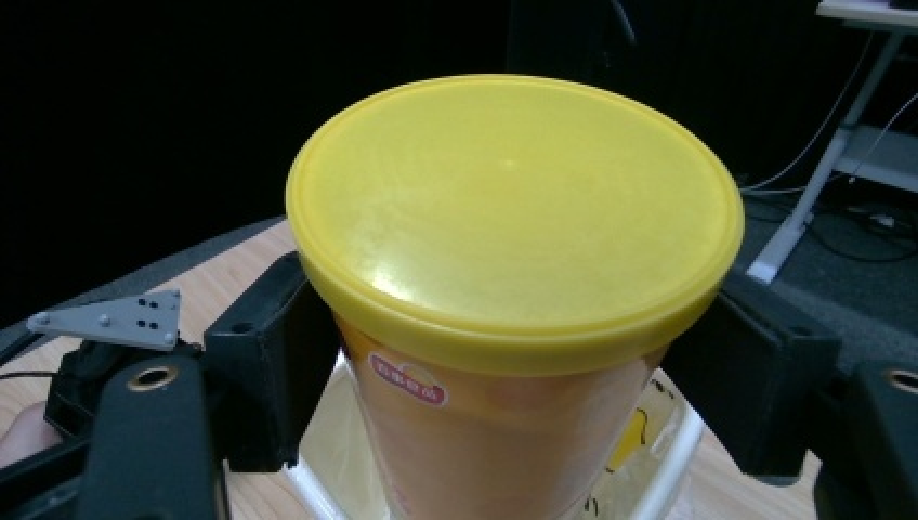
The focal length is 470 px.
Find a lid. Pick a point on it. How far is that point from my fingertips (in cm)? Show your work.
Where the fingertips would meet: pixel (495, 287), depth: about 11.2 cm
Lid: pixel (514, 211), depth: about 7.1 cm
Forward = object depth - fingertip depth = 7.1 - 11.2 = -4.1 cm
Right of the fingertips: about 0.0 cm
Down from the fingertips: about -1.4 cm
Total distance = sqrt(forward^2 + right^2 + down^2) = sqrt((-4.1)^2 + 0.0^2 + (-1.4)^2) = 4.3 cm
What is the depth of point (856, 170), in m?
1.381
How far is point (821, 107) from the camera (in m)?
1.493
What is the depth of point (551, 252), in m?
0.065
